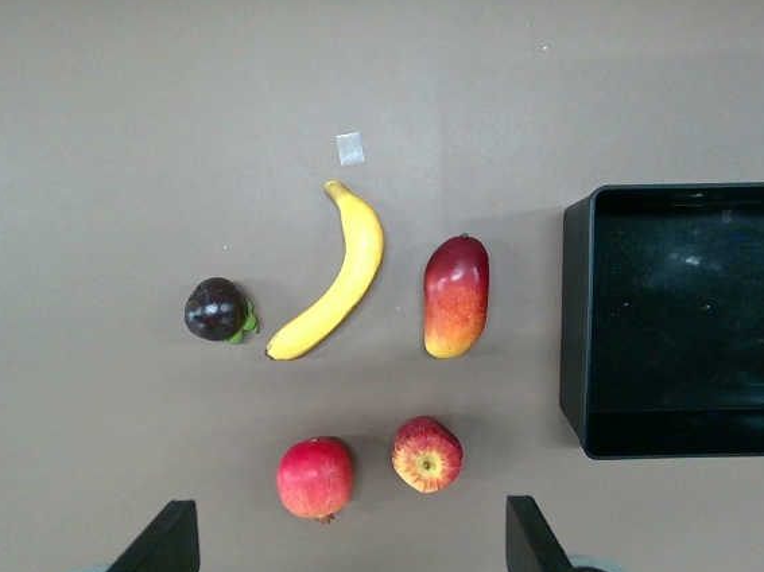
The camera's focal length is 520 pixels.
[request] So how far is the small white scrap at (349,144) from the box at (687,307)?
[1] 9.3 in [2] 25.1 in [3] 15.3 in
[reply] [3] 15.3 in
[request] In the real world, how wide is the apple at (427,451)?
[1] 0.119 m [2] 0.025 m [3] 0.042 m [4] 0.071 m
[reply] [4] 0.071 m
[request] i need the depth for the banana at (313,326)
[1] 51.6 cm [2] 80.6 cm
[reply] [1] 51.6 cm
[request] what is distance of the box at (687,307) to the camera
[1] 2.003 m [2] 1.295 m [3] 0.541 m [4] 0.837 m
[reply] [3] 0.541 m
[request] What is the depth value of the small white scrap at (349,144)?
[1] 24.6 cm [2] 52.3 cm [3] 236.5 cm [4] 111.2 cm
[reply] [2] 52.3 cm
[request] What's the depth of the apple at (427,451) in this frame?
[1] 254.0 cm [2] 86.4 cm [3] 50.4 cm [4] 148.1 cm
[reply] [3] 50.4 cm
